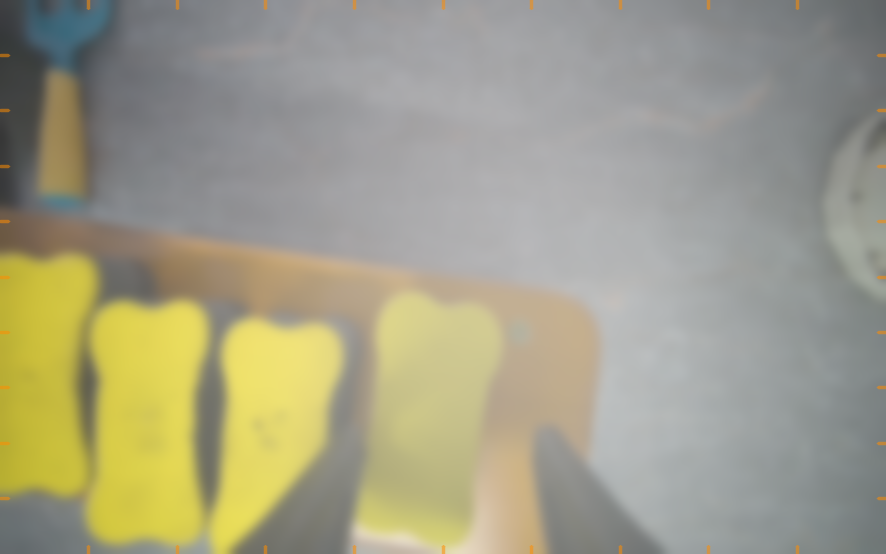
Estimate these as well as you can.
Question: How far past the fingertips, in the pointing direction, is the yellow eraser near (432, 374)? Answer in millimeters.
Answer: 10 mm in the pointing direction.

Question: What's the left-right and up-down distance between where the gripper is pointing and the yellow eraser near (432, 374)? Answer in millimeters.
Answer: Roughly 5 mm left and 18 mm up.

